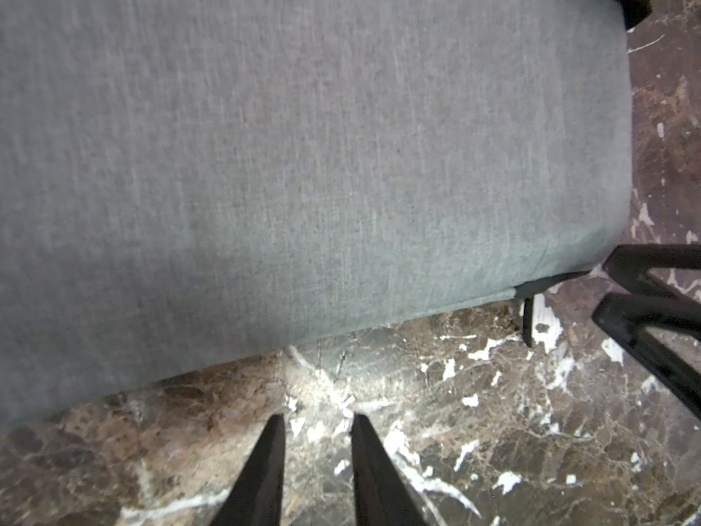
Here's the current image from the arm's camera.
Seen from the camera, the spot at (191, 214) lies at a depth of 77 millimetres.
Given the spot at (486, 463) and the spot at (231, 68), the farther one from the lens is the spot at (486, 463).
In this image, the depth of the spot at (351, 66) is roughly 96 millimetres.
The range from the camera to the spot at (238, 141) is 82 millimetres.
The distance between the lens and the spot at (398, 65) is 103 millimetres.
